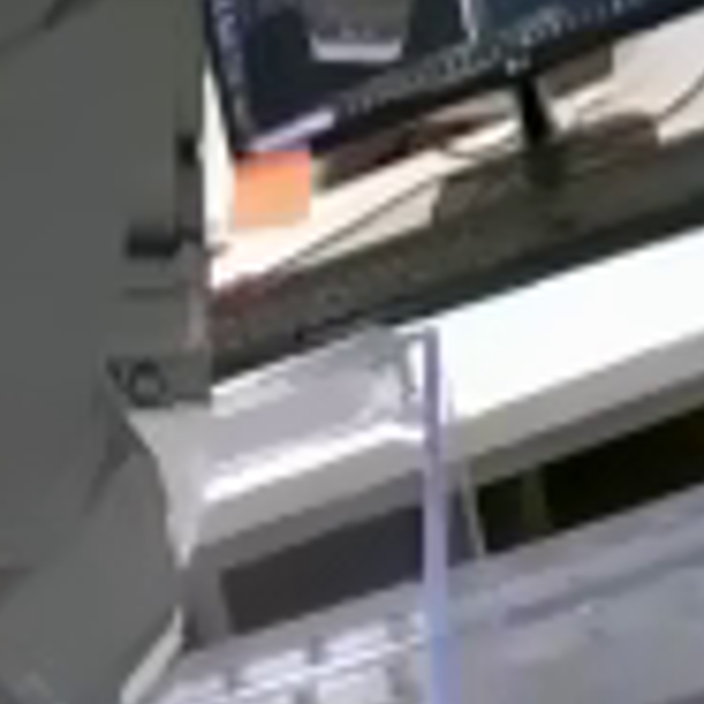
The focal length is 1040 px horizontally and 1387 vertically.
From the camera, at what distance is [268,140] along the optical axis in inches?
37.37

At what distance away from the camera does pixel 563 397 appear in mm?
564

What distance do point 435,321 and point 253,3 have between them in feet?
1.109

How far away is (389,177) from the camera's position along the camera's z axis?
1.169 metres

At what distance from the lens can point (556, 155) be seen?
3.029 feet

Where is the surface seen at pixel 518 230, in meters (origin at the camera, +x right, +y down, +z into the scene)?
(0.123, -0.069, 0.777)

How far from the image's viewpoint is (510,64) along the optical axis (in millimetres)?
898

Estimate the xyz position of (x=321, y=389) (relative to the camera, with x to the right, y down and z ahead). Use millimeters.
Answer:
(-7, 7, 249)

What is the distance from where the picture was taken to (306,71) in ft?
3.064

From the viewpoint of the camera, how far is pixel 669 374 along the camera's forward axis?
0.558 metres

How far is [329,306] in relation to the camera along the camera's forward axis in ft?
2.575

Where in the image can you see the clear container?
(442,692)
